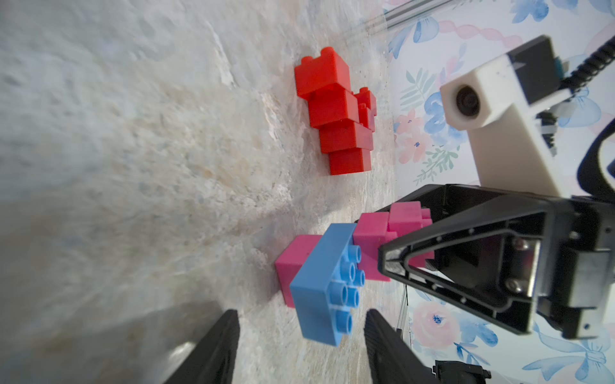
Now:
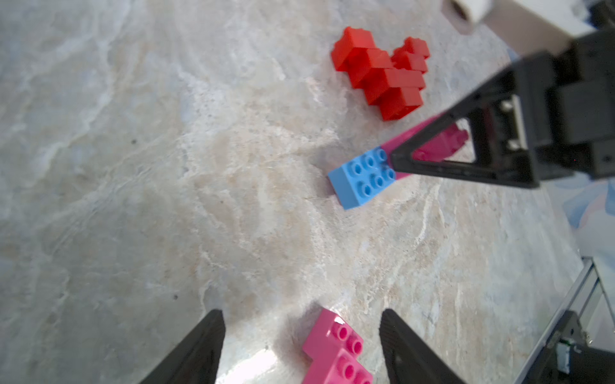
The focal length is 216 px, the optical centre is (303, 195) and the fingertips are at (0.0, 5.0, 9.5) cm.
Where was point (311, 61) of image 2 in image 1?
[272, 69]
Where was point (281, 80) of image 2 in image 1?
[225, 85]
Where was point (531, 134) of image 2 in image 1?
[539, 283]
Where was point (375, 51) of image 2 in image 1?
[350, 96]
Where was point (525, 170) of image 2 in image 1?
[518, 314]
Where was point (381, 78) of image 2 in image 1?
[348, 131]
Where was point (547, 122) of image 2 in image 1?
[551, 275]
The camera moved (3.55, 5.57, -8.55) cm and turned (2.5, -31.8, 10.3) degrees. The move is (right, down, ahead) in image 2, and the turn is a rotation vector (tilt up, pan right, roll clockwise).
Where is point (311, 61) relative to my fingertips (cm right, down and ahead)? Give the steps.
Match in image 1: (272, 69)
Lens distortion: small
Corrected for the turn = (272, 69) rotated by (-2.5, 31.8, -10.3) degrees = (373, 72)
Shift in x = 373 - 311 = 62 px
Pixels from centre = 373 - 303 = 70 px
Depth = (focal length · move right - pixels from centre · move ahead) / shift = (216 · 3.55 - 70 · (-8.55)) / 62 = (766.8 - (-598.5)) / 62 = 1365.3 / 62 = 22.0 cm
Right of the camera ≈ 0.9 cm
Down from the camera ≈ -12.9 cm
Offset = (right, down, depth) - fingertips = (0.9, -12.9, 22.0) - (0.0, 5.0, 9.5) = (0.9, -17.9, 12.5) cm
Is that point where the fingertips would close? no
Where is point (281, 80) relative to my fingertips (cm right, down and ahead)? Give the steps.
Match in image 1: (225, 85)
Lens distortion: small
Corrected for the turn = (225, 85) rotated by (-2.5, 31.8, -10.3) degrees = (332, 107)
Shift in x = 332 - 281 = 51 px
Pixels from centre = 332 - 303 = 29 px
Depth = (focal length · move right - pixels from centre · move ahead) / shift = (216 · 3.55 - 29 · (-8.55)) / 51 = (766.8 - (-247.95)) / 51 = 1014.75 / 51 = 19.9 cm
Right of the camera ≈ -2.0 cm
Down from the camera ≈ -9.9 cm
Offset = (right, down, depth) - fingertips = (-2.0, -9.9, 19.9) - (0.0, 5.0, 9.5) = (-2.0, -14.9, 10.4) cm
Is that point where the fingertips would close? no
